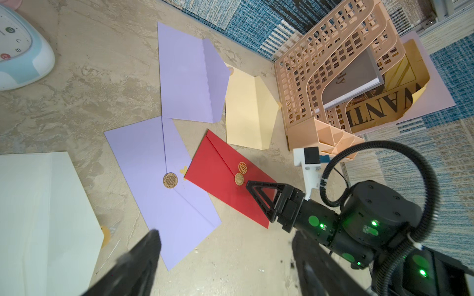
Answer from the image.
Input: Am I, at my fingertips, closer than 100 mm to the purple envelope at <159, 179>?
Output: nope
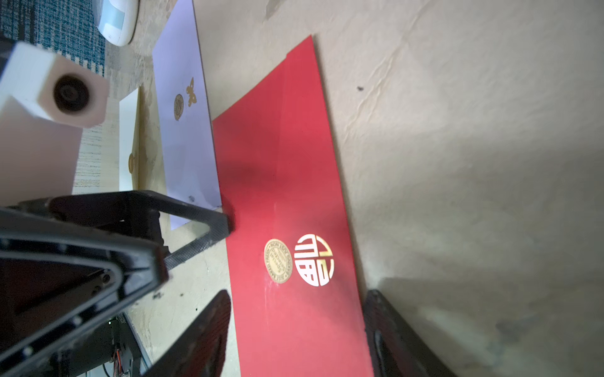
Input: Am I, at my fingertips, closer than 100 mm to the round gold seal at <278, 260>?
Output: yep
